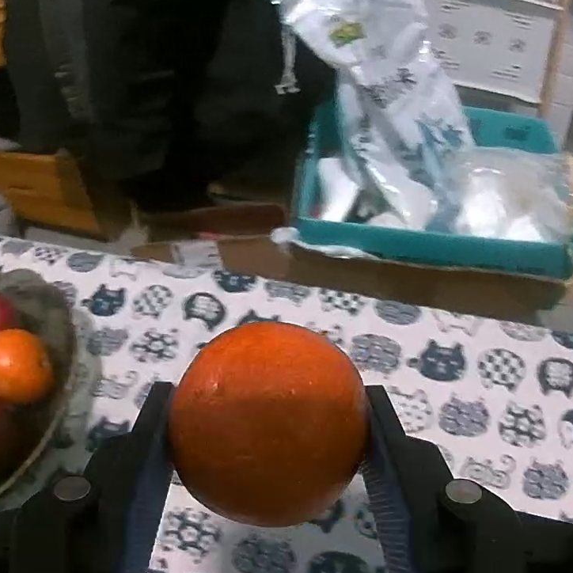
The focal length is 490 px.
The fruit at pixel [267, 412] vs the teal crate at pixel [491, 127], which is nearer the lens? The fruit.
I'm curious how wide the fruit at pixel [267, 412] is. Approximately 41 millimeters.
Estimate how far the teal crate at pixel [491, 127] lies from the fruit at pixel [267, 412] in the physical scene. Approximately 696 millimeters.
